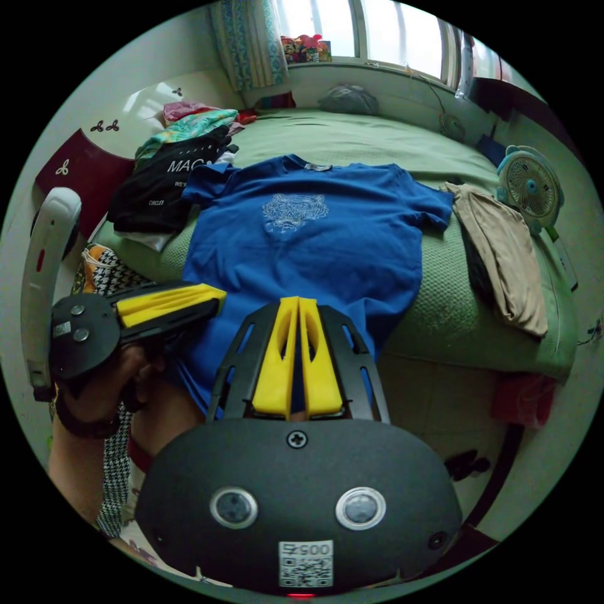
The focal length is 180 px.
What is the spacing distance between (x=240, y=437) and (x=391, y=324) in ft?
0.840

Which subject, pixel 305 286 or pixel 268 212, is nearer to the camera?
pixel 305 286

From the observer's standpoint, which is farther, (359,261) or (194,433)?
(359,261)

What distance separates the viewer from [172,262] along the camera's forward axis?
0.357 meters

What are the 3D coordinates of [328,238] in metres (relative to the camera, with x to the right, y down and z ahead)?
(0.042, -0.118, 0.291)

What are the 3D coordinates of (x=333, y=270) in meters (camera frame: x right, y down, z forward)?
(0.046, -0.057, 0.274)

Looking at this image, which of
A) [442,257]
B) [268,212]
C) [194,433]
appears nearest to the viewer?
[194,433]

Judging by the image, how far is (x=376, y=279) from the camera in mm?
260

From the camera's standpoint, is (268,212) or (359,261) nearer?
(359,261)

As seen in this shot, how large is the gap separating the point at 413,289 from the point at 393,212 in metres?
0.177

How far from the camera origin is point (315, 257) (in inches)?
11.18

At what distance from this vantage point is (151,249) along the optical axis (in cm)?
36.4

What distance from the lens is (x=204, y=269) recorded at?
326 mm

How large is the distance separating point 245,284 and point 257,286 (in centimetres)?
2.6

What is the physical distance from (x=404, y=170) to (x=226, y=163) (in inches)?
19.60

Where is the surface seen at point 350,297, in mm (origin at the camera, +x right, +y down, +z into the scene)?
(70, -13, 266)

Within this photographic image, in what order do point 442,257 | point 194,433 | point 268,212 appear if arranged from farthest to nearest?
point 268,212 → point 442,257 → point 194,433

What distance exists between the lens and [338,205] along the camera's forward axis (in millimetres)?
328

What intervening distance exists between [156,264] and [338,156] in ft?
2.021

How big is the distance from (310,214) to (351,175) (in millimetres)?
175

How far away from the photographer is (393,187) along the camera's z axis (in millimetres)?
329

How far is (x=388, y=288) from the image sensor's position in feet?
0.835

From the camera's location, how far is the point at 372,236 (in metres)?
0.282
